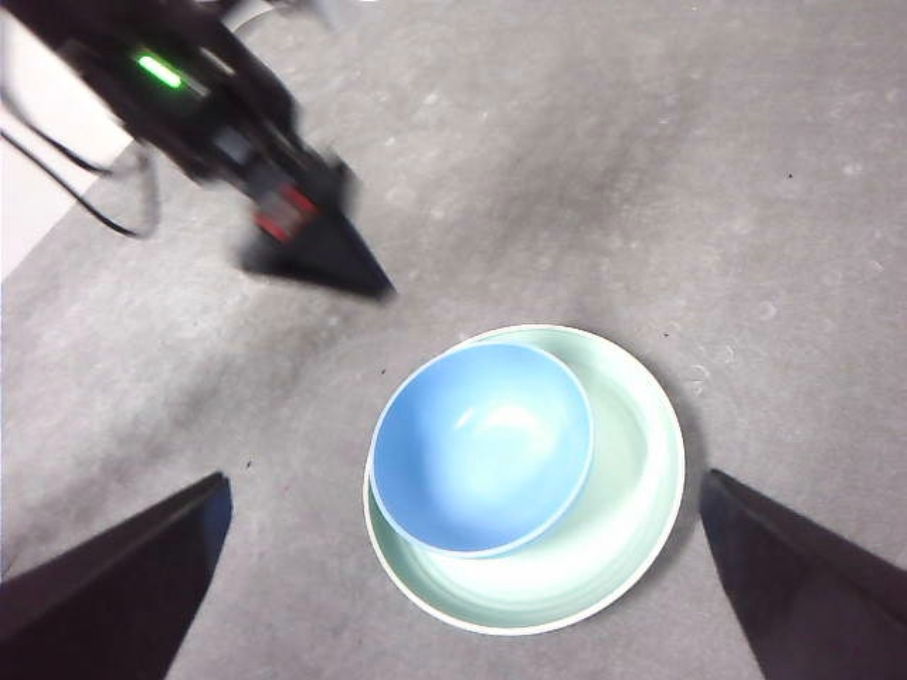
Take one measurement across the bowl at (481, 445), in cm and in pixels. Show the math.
Actual span ≈ 12.6 cm
Edges: (481, 346), (481, 554)
Span in pixels = 554 - 346 = 208 px
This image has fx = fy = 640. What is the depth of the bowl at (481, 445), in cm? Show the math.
Distance = focal length × actual span / span in pixels = 640 × 12.6 / 208 = 38.8 cm
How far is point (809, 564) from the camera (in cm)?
8.8
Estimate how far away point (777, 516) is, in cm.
10.0
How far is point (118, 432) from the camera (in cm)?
53.7
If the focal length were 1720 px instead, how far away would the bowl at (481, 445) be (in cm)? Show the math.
Distance = focal length × actual span / span in pixels = 1720 × 12.6 / 208 = 104.2 cm
